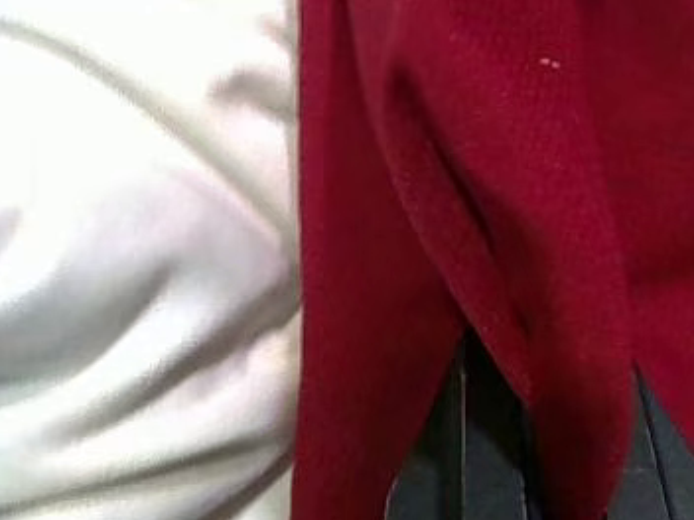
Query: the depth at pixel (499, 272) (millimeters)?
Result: 79 mm.
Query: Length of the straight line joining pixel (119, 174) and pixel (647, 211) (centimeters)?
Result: 7.4 cm.
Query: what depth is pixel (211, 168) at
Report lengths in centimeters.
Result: 12.1 cm.
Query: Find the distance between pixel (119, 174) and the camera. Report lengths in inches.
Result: 4.6 in.
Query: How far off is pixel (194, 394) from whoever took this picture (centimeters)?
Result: 10.8 cm.
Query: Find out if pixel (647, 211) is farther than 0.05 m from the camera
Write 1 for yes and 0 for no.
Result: 1
